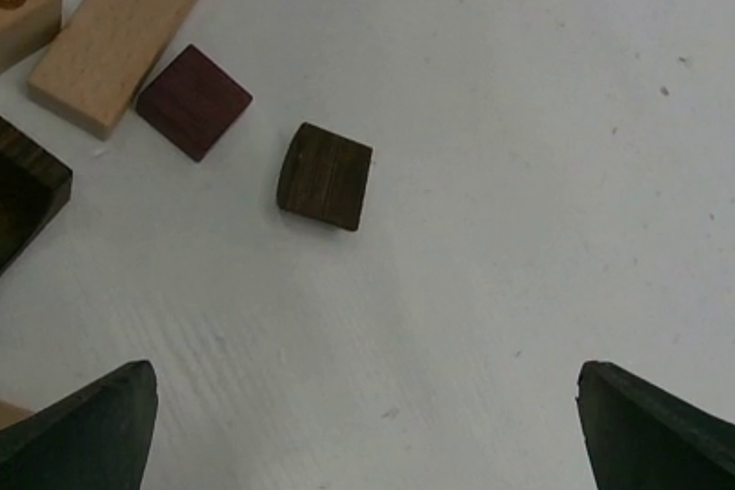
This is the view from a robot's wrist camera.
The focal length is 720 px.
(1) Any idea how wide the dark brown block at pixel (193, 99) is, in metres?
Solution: 0.029
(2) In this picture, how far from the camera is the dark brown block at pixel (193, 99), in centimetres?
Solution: 25.0
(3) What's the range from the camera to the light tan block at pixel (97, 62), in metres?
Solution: 0.237
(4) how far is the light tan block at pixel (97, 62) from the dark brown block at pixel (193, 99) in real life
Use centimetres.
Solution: 3.3
